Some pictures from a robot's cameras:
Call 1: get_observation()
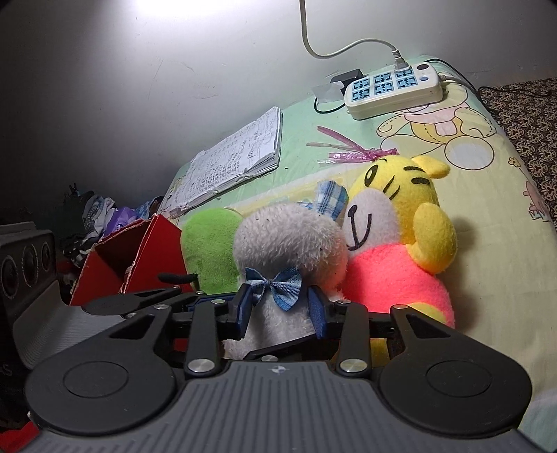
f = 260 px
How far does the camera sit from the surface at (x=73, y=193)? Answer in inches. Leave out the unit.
35.0
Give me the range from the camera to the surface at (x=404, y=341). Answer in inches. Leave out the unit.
2.5
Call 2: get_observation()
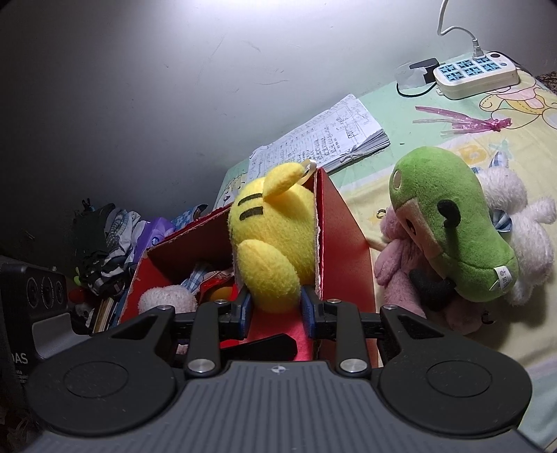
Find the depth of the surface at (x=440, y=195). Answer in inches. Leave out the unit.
5.8
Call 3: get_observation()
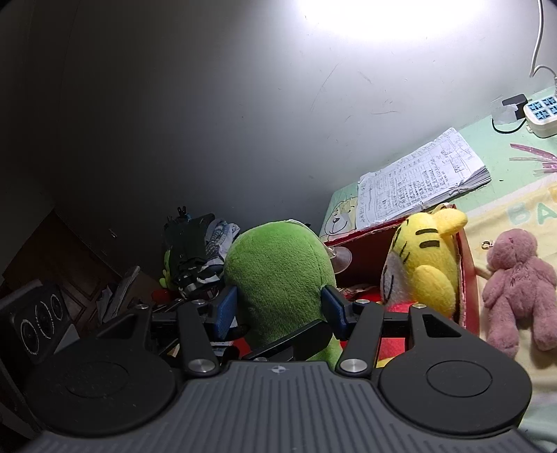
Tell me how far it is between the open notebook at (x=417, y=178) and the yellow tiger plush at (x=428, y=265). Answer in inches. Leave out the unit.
14.3
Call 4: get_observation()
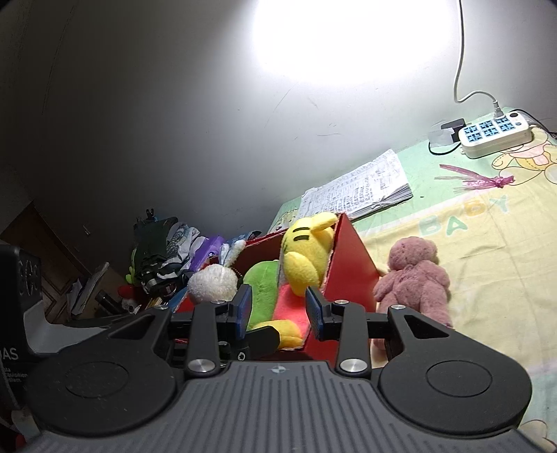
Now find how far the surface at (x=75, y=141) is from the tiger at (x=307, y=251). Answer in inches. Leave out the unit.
52.3
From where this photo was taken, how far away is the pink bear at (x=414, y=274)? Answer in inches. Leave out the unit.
11.1
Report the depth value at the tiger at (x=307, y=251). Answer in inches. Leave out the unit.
10.3
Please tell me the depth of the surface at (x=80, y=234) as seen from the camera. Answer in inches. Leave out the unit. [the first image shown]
28.1
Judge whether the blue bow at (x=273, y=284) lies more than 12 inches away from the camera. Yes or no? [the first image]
No.
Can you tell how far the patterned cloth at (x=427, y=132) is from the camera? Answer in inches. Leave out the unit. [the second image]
13.2
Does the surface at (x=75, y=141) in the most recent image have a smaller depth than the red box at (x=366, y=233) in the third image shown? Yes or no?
No.
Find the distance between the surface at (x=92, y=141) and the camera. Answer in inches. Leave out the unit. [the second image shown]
24.6
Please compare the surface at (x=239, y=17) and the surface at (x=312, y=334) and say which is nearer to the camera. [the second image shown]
surface at (x=312, y=334)
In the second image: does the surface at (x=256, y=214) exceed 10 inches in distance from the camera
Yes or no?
No.
